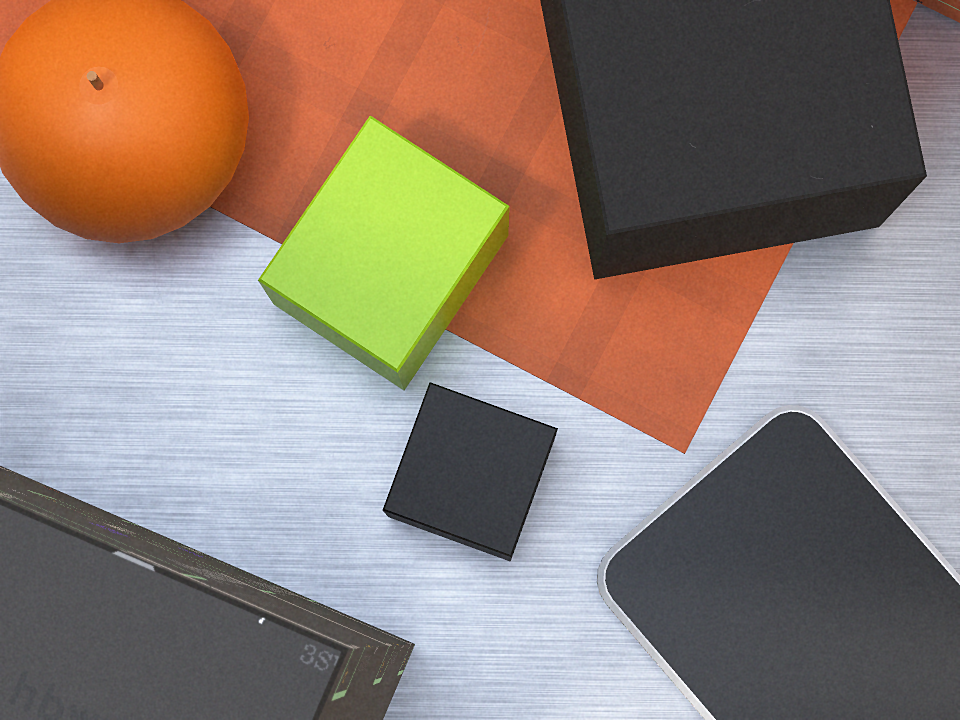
**how far is the spot at pixel column 739, row 216 from the block at column 469, row 471 in real life
(A) 16.1 cm
(B) 5.7 cm
(C) 9.6 cm
(D) 3.4 cm**
C

**20 cm: is the spot at pixel column 739, row 216 farther than that from the camera?
(A) Yes
(B) No**
A

**Are the camera and the block at column 469, row 471 separated by more than 20 cm?
(A) No
(B) Yes**
B

**Report the depth value at the spot at pixel column 652, row 117.
(A) 137.3 cm
(B) 56.7 cm
(C) 213.6 cm
(D) 88.2 cm**
B

